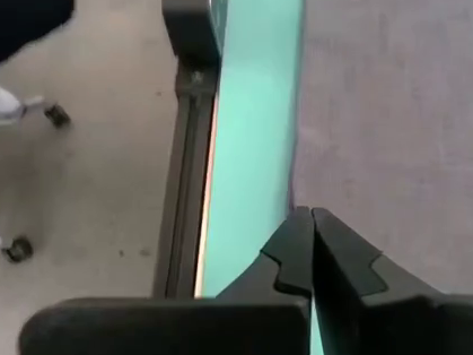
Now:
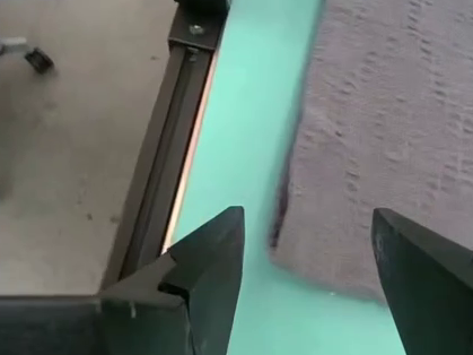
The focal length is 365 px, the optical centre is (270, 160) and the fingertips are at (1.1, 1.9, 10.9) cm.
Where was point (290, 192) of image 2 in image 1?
[295, 205]
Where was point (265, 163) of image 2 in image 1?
[272, 183]
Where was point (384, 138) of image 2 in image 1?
[372, 144]
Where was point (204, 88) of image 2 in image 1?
[211, 130]
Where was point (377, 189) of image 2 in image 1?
[372, 190]
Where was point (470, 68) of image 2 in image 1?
[441, 70]
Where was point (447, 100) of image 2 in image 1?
[425, 102]
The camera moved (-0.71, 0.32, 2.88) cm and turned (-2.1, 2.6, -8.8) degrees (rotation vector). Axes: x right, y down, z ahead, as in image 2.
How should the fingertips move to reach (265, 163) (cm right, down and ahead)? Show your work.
Match in image 1: (272, 183)
Lens distortion: small
With the camera's turn undone = (272, 183) rotated by (2.1, -2.6, 8.8) degrees = (253, 168)
Shift in x = 253 - 265 = -12 px
Pixels from centre = 253 - 270 = -17 px
Depth = (focal length * move right - pixels from centre * move ahead) / shift = (365 * (-0.71) - (-17) * 2.88) / (-12) = (-259.15 - (-48.96)) / (-12) = -210.19 / (-12) = 17.5 cm
Right of the camera = (x - centre x) * depth / focal length = (265 - 270) * 17.5 / 365 = -0.2 cm
Down from the camera = (y - centre y) * depth / focal length = (163 - 160) * 17.5 / 365 = 0.1 cm
From the fingertips = (right, down, depth) - fingertips = (-0.2, 0.1, 17.5) - (1.1, 1.9, 10.9) = (-1.3, -1.8, 6.6) cm
Would closing now pinch that exact spot? no
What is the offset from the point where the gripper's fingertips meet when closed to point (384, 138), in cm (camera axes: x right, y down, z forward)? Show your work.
Match in image 1: (372, 144)
Lens distortion: small
With the camera's turn undone = (372, 144) rotated by (2.1, -2.6, 8.8) degrees = (357, 145)
Shift in x = 357 - 384 = -27 px
Pixels from centre = 357 - 270 = 87 px
Depth = (focal length * move right - pixels from centre * move ahead) / shift = (365 * (-0.71) - 87 * 2.88) / (-27) = (-259.15 - 250.56) / (-27) = -509.71 / (-27) = 18.9 cm
Right of the camera = (x - centre x) * depth / focal length = (384 - 270) * 18.9 / 365 = 5.9 cm
Down from the camera = (y - centre y) * depth / focal length = (138 - 160) * 18.9 / 365 = -1.1 cm
From the fingertips = (right, down, depth) - fingertips = (5.9, -1.1, 18.9) - (1.1, 1.9, 10.9) = (4.8, -3.0, 8.0) cm
Would closing now pinch that exact spot? no
